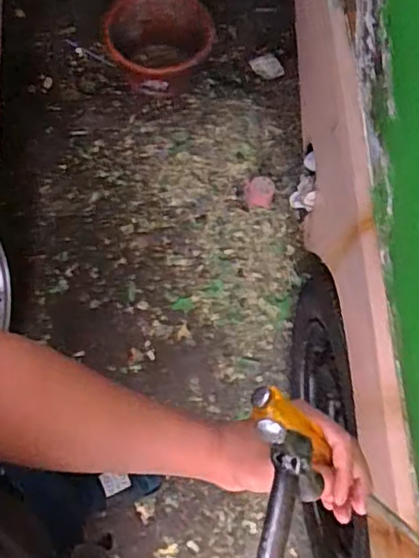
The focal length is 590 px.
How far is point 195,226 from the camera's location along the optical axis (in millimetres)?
1423

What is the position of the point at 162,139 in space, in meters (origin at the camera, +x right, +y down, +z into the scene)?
(-0.122, -0.364, 1.485)

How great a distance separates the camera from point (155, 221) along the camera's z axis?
1430 millimetres

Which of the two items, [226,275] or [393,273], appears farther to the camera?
[226,275]

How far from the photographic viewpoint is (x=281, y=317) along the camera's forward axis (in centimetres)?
137.1

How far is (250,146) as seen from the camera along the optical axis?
1507mm

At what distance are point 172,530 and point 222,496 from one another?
4.66 inches

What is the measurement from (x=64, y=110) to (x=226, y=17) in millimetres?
509

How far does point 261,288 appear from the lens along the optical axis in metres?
1.39

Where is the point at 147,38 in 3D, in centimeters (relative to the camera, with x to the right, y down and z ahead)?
(-16.8, -65.8, 151.9)

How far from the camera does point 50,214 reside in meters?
1.44

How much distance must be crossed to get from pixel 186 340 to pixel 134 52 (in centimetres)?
81.1

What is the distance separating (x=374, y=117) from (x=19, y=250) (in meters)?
1.03

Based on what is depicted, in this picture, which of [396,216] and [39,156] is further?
[39,156]

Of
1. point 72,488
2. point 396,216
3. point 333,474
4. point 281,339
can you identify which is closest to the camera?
point 333,474

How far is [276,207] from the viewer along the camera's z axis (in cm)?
144.4

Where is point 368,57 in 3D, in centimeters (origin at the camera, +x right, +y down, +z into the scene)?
(16.9, -23.4, 60.2)

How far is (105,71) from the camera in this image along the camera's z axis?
1512 mm

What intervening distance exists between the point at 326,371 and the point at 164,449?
651 millimetres

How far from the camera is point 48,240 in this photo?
141.8 centimetres

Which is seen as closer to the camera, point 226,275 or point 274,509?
point 274,509

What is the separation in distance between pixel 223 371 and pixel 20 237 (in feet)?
1.92

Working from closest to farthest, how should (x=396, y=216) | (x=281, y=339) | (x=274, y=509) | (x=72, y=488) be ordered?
(x=274, y=509), (x=396, y=216), (x=72, y=488), (x=281, y=339)
